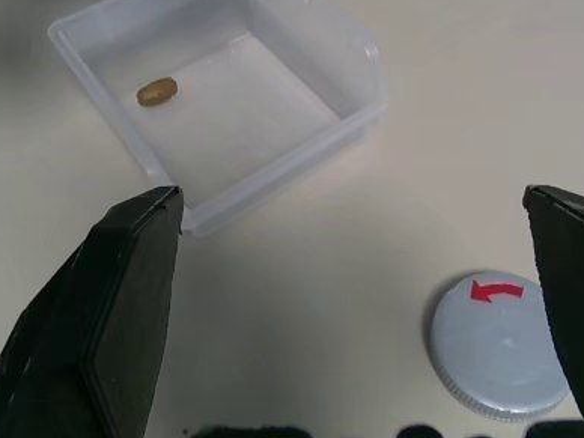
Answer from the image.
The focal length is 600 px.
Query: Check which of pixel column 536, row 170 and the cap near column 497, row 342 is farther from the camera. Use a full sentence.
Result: As for pixel column 536, row 170 and the cap near column 497, row 342, the farther away is pixel column 536, row 170.
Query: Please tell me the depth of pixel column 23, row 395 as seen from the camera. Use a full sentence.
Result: Pixel column 23, row 395 has a depth from the camera of 73 millimeters.
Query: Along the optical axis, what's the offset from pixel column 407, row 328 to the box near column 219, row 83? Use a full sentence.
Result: From the viewpoint, the box near column 219, row 83 is farther than pixel column 407, row 328 by approximately 70 millimeters.
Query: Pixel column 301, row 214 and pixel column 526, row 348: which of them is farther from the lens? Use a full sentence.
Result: For pixel column 301, row 214 versus pixel column 526, row 348, the deeper object is pixel column 301, row 214.
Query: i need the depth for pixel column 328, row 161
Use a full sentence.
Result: Along the camera's viewing axis, pixel column 328, row 161 is 260 millimeters out.
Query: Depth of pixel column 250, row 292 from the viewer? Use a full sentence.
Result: The z-distance from the camera to pixel column 250, row 292 is 230 millimeters.
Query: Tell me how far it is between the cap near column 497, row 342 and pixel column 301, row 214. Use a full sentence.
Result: As the crow flies, the cap near column 497, row 342 to pixel column 301, row 214 is 90 millimeters.
